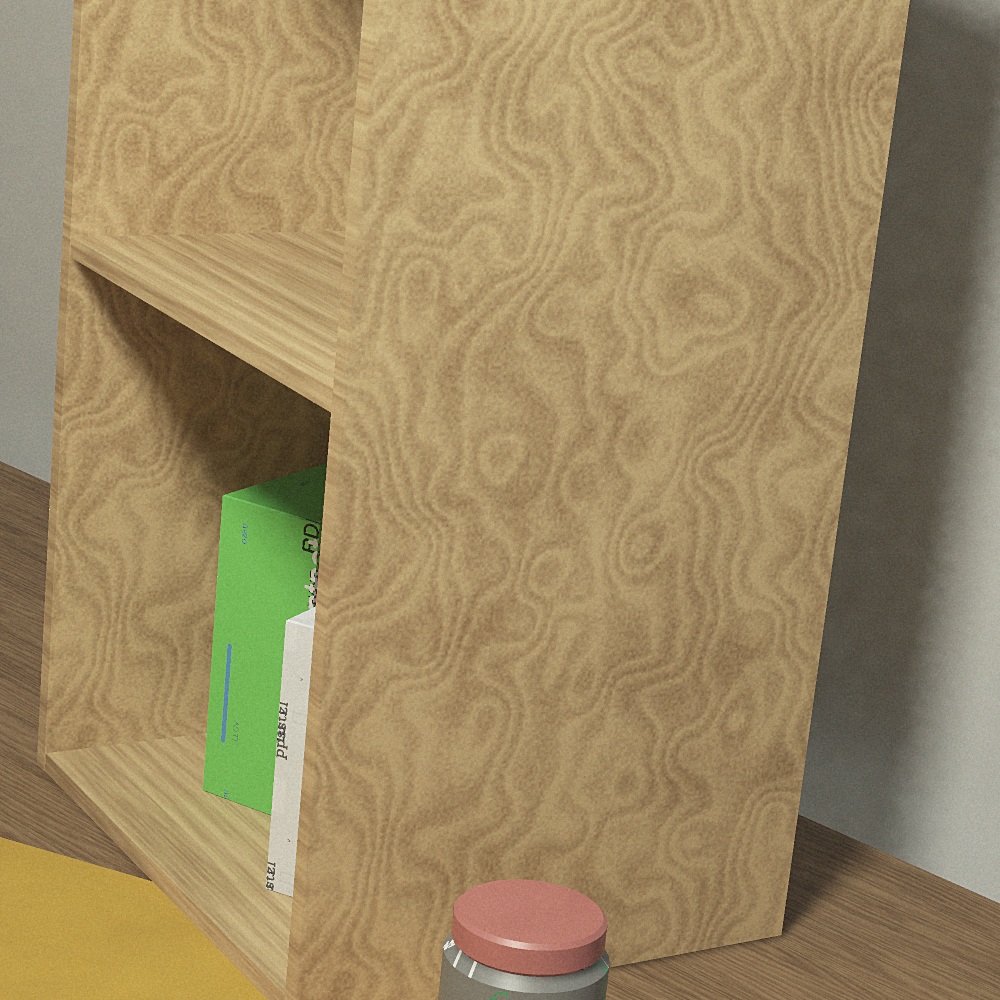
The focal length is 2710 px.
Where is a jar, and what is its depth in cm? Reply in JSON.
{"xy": [525, 944], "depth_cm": 111.6}
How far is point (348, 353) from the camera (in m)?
1.167
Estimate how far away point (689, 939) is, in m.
1.373
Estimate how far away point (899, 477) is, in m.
1.580
